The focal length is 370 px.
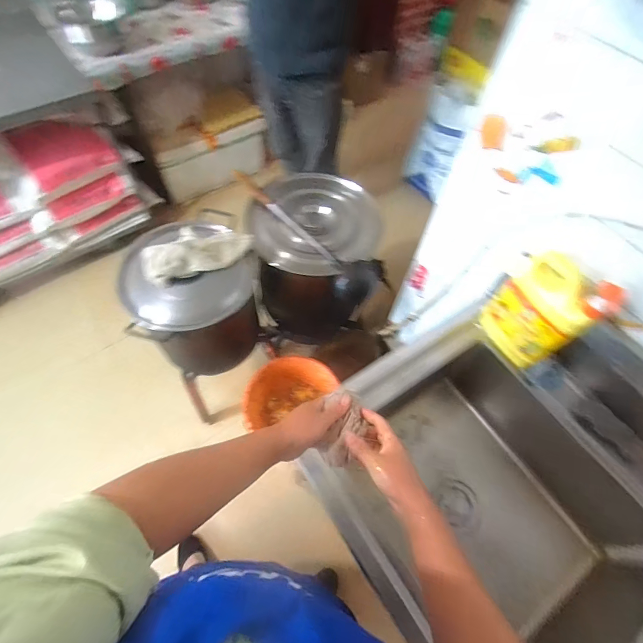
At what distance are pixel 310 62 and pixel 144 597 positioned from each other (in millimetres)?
1453

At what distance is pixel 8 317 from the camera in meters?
1.68

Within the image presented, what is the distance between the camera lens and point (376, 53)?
207.8 centimetres

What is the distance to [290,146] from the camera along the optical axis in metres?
1.53

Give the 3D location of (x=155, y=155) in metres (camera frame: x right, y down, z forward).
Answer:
(-0.779, -0.779, 1.712)

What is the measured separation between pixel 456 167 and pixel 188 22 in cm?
136.7

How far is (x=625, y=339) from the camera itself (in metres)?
0.66

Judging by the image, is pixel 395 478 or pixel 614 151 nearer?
pixel 395 478

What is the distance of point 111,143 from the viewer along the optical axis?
142.4 cm

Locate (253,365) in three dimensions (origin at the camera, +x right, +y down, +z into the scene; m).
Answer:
(-0.280, 0.181, 1.495)

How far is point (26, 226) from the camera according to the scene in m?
1.50

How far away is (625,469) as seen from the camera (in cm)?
68.3

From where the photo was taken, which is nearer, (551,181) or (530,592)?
(551,181)

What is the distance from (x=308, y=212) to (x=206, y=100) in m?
1.19

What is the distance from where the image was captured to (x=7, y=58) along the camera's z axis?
1.33 metres

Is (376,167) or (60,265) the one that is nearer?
(60,265)

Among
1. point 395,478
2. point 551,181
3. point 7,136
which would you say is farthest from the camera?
point 7,136

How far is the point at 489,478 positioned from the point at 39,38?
2131 mm

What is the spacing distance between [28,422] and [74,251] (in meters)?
0.98

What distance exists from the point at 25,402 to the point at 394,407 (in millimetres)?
1941

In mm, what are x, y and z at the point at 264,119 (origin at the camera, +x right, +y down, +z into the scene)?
(-294, -1037, 1878)

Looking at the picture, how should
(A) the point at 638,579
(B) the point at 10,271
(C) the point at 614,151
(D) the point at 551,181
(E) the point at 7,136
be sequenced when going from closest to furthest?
(C) the point at 614,151
(D) the point at 551,181
(A) the point at 638,579
(E) the point at 7,136
(B) the point at 10,271

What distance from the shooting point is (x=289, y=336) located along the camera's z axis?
1.42 metres
